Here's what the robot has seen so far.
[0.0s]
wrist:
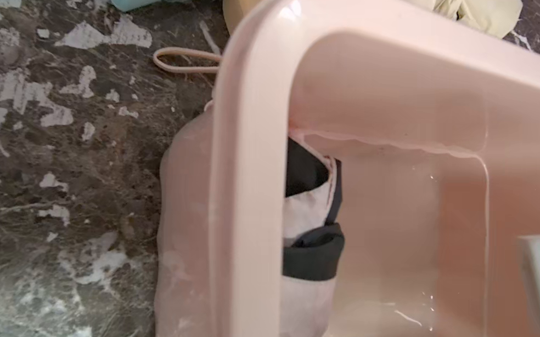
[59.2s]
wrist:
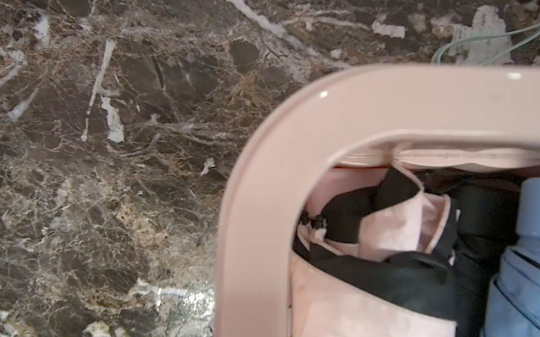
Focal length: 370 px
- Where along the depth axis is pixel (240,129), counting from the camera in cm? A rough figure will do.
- about 20 centimeters
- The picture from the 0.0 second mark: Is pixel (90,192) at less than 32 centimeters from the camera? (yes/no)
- yes
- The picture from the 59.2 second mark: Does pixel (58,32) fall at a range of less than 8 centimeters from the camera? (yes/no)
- no
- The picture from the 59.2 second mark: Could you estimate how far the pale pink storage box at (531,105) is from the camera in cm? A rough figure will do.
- about 7 centimeters
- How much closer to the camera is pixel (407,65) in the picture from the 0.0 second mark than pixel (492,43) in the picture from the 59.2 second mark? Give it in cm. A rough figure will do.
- 8 centimeters
